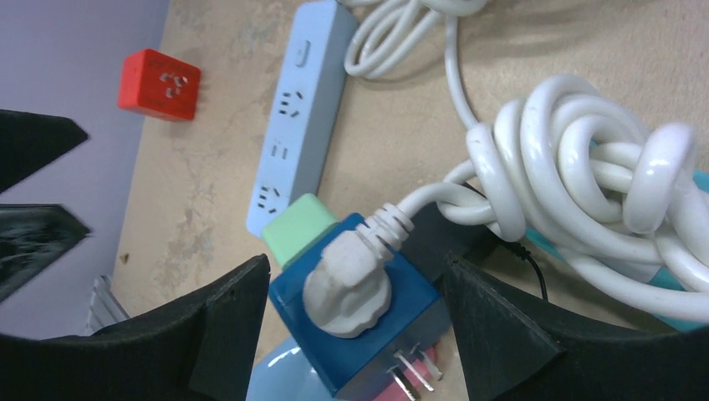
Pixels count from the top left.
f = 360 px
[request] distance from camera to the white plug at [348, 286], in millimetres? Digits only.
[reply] 123
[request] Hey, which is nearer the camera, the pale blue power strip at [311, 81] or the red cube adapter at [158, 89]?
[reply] pale blue power strip
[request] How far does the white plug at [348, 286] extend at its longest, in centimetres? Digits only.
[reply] 5.3
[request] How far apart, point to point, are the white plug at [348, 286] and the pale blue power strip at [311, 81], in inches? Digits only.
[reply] 6.6
